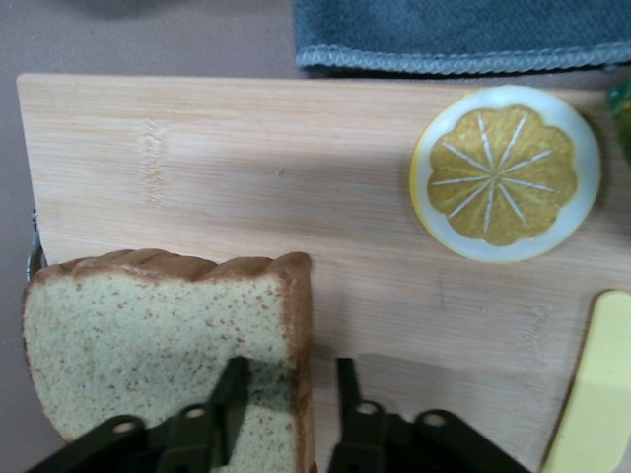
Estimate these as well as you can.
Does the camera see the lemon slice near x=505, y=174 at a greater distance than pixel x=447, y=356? No.
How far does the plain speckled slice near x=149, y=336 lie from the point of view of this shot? Roughly 6.6 inches.
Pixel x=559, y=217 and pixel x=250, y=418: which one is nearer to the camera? Pixel x=559, y=217.
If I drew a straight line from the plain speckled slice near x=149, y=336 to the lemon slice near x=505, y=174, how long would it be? Roughly 6.2 inches.
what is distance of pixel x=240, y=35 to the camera Roughly 6.0 inches.
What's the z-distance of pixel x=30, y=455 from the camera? Roughly 9.8 inches.
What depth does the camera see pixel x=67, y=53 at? Roughly 6.8 inches.
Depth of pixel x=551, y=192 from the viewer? Roughly 4.9 inches.
